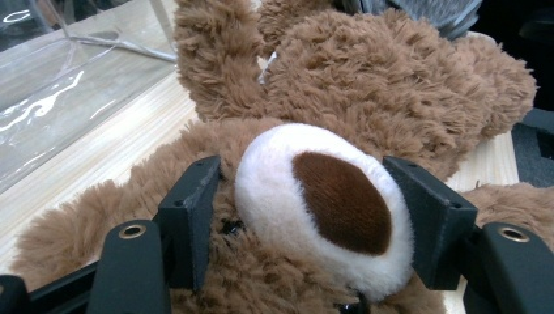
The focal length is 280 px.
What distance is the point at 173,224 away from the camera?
0.069m

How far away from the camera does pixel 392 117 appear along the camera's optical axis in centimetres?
12.8

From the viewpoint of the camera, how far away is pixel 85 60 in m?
0.353

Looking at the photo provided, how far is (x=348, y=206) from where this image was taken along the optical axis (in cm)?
8.3

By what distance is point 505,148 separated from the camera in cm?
25.0

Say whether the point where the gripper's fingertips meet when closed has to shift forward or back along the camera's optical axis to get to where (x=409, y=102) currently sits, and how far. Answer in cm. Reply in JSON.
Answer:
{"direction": "forward", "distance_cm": 2.0}

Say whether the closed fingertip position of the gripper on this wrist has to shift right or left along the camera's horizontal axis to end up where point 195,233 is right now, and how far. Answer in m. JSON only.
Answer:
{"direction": "left", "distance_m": 0.030}

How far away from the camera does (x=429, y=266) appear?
0.074m

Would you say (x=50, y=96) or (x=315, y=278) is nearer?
(x=315, y=278)

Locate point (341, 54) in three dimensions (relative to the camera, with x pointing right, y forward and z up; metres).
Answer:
(0.034, 0.149, 0.054)

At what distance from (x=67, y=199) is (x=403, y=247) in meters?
0.232

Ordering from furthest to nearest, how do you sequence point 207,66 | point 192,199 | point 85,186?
point 85,186 → point 207,66 → point 192,199

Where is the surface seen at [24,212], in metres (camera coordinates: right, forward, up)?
(-0.182, 0.202, -0.040)

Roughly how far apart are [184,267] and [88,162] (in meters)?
0.214

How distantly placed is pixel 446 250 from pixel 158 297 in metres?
0.066

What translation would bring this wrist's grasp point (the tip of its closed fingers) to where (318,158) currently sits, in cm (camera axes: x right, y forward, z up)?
(0.4, -2.2, 0.7)

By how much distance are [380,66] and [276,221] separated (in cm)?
10.4

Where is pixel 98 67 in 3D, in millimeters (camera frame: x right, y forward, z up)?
(-218, 344, 110)

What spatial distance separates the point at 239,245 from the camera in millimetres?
85

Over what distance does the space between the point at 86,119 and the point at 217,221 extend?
10.07 inches

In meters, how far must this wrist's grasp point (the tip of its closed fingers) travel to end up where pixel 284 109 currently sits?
0.046

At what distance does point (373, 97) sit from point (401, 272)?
82 millimetres

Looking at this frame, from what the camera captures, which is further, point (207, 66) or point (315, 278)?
point (207, 66)

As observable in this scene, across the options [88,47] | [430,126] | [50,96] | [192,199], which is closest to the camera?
[192,199]

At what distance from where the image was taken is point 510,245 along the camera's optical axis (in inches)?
2.33

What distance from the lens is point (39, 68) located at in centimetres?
33.9

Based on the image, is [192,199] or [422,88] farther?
[422,88]
